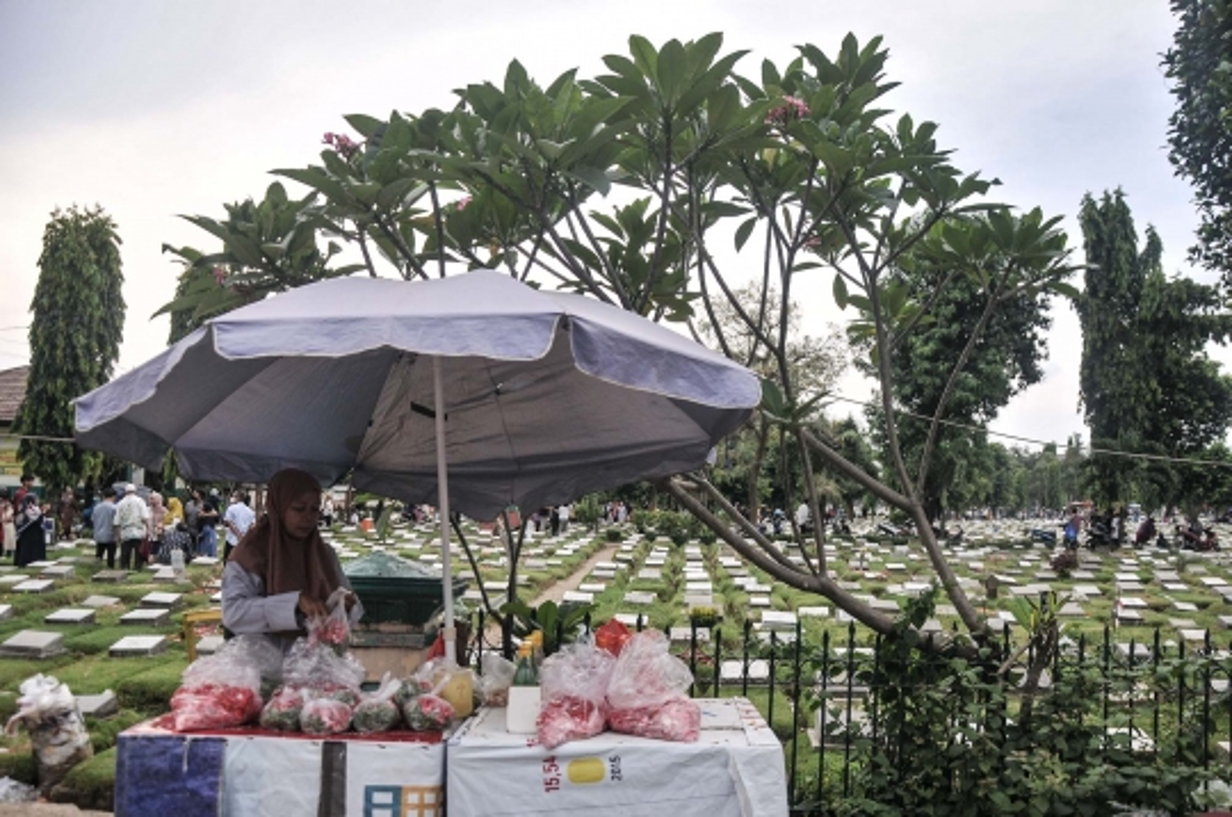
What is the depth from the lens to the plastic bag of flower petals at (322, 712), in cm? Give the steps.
Edges: (299, 714), (352, 714)
Actual size across the line of sight ≈ 15.4 cm
Size in the image = 352 − 299 = 53 px
Focal length ≈ 990 px
Depth = focal length × actual size ÷ size in the image = 990 × 15.4 ÷ 53 = 287.7 cm
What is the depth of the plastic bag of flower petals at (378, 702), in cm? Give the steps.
Edges: (353, 726), (401, 681)
Actual size across the line of sight ≈ 19.2 cm
Size in the image = √((401 − 353)² + (726 − 681)²) = 66 px
Depth = focal length × actual size ÷ size in the image = 990 × 19.2 ÷ 66 = 288.0 cm
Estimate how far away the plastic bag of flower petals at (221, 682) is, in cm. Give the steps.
Edges: (170, 701), (262, 700)
Actual size across the line of sight ≈ 28.1 cm
Size in the image = √((262 − 170)² + (701 − 700)²) = 92 px
Depth = focal length × actual size ÷ size in the image = 990 × 28.1 ÷ 92 = 302.4 cm
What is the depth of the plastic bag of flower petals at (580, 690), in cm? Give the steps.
Edges: (575, 643), (559, 745)
Actual size across the line of sight ≈ 30.5 cm
Size in the image = √((575 − 559)² + (745 − 643)²) = 103 px
Depth = focal length × actual size ÷ size in the image = 990 × 30.5 ÷ 103 = 293.2 cm
